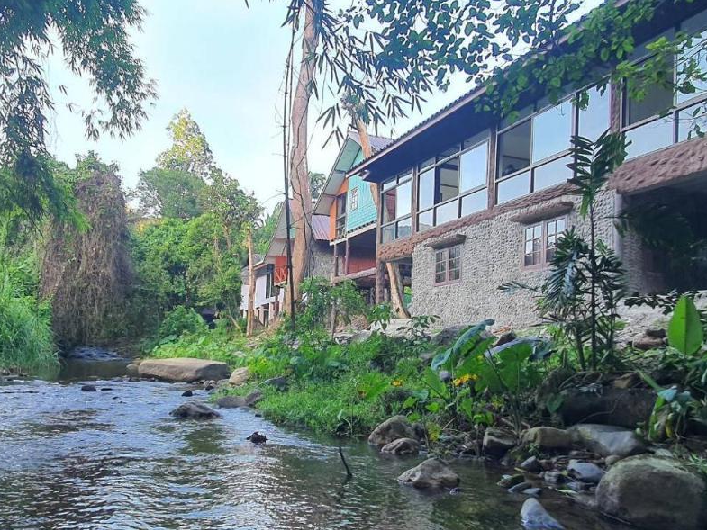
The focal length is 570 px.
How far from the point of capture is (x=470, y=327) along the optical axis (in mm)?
5687

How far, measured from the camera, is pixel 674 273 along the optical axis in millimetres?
12314

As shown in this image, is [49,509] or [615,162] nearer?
[49,509]

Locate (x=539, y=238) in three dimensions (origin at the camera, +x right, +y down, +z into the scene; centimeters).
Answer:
(420, -54, 1364)

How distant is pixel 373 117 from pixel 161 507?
3290 mm

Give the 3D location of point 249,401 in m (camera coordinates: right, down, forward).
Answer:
(-1.69, 2.21, 8.86)

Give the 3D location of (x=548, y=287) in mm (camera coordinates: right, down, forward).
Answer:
(1795, 231, 5520)

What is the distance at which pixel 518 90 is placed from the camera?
16.6 ft

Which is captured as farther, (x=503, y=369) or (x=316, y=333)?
(x=316, y=333)

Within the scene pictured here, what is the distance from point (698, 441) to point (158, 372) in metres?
13.1

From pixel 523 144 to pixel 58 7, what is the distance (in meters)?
11.9

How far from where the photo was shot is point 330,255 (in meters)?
28.2

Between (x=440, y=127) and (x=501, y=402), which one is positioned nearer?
(x=501, y=402)

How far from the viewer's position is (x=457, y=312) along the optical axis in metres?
15.8

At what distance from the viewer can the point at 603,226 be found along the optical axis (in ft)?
39.8

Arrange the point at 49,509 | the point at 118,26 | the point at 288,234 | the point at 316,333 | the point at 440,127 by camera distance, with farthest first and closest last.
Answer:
the point at 440,127 → the point at 288,234 → the point at 316,333 → the point at 118,26 → the point at 49,509

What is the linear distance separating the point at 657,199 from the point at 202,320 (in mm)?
19876

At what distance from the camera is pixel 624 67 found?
4586mm

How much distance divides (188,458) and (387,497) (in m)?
1.87

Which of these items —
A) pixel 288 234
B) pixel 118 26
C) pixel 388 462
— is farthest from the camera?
pixel 288 234

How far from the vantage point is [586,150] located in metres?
5.54

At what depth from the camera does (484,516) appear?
3315 millimetres

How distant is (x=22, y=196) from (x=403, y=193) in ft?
45.7
